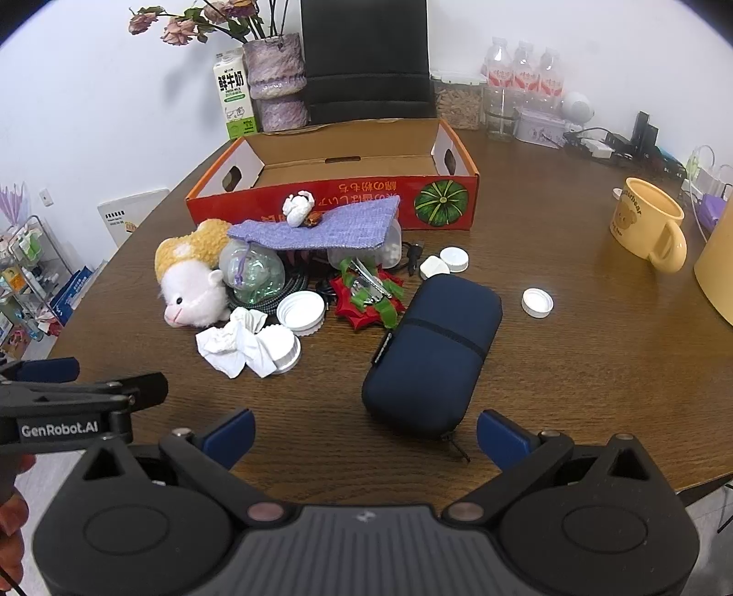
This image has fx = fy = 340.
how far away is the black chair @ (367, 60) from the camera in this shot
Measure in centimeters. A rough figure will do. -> 52 cm
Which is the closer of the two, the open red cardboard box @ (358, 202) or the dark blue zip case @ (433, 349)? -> The dark blue zip case
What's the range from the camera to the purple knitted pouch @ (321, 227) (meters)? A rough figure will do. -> 0.28 m
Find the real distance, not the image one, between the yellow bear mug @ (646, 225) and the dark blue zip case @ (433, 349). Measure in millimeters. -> 337 mm
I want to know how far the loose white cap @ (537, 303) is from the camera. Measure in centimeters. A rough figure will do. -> 28 cm
